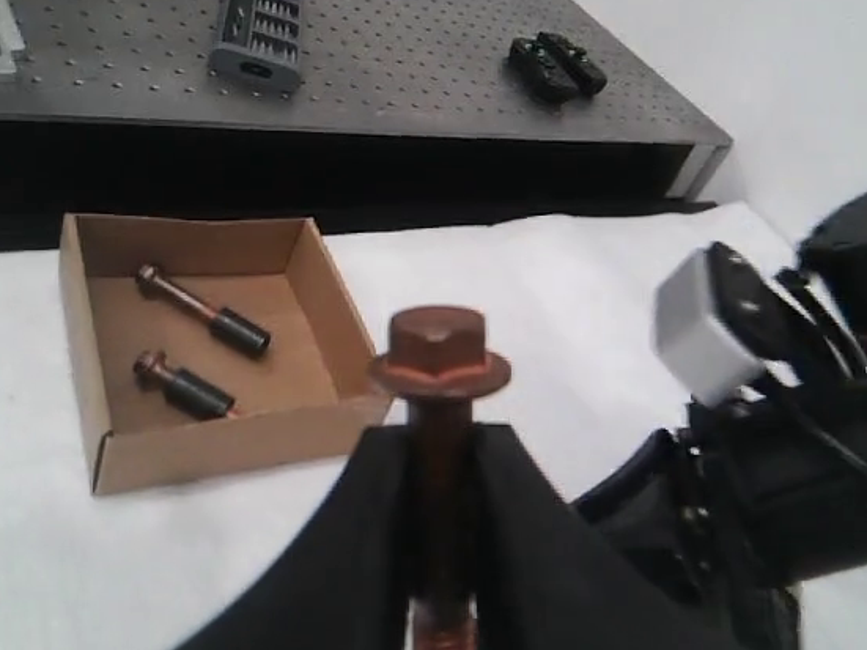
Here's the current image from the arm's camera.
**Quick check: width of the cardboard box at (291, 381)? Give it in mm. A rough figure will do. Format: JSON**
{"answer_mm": 153}

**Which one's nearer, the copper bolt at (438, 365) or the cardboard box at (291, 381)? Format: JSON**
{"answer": "copper bolt"}

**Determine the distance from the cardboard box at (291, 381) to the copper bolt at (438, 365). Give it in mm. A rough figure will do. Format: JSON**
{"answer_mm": 360}

